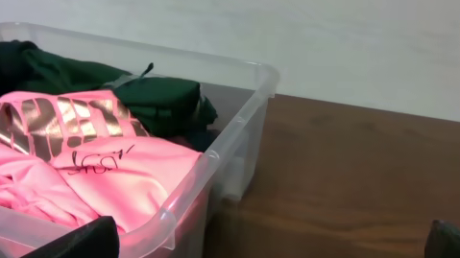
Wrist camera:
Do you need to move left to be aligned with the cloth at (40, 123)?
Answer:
Yes
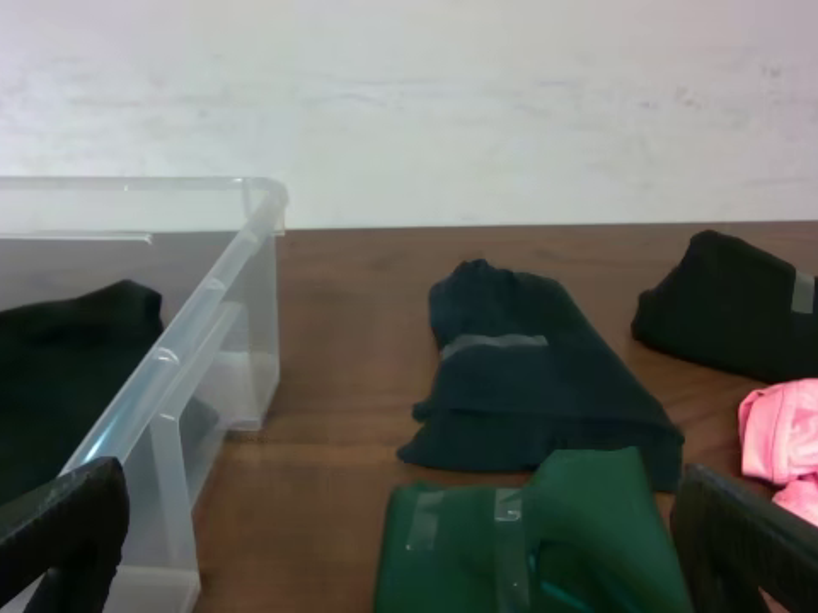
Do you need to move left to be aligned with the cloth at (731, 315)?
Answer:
No
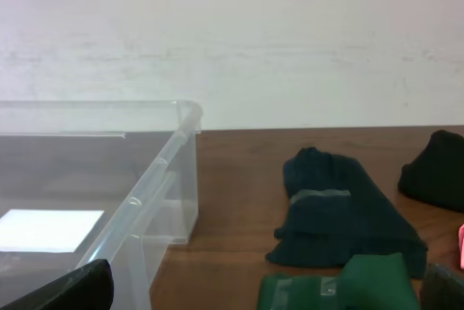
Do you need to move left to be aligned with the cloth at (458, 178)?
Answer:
No
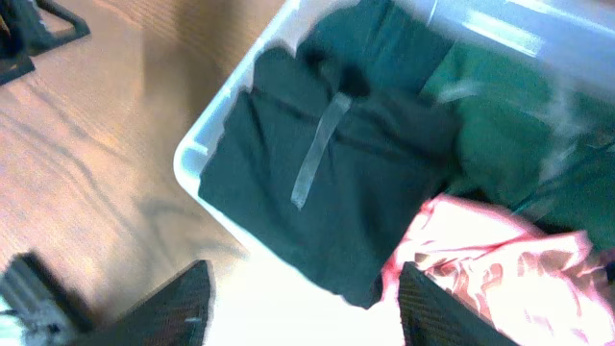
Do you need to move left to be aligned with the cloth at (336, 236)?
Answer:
No
